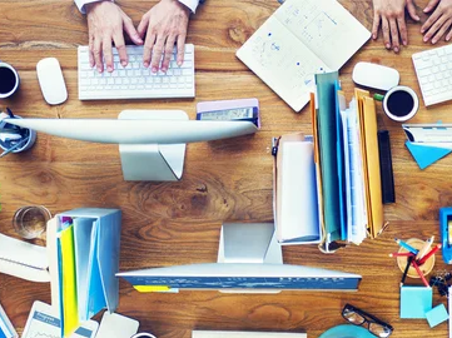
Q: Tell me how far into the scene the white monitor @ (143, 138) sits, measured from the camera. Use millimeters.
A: 1619 mm
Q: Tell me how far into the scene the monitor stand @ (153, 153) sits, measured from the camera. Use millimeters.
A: 1739 mm
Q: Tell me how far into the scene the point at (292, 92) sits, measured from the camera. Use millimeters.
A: 1825 mm
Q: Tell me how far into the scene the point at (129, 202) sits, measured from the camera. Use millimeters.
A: 1850 mm
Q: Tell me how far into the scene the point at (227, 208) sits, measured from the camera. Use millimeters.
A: 1846 mm
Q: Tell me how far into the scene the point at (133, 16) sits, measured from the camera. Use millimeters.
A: 1873 mm
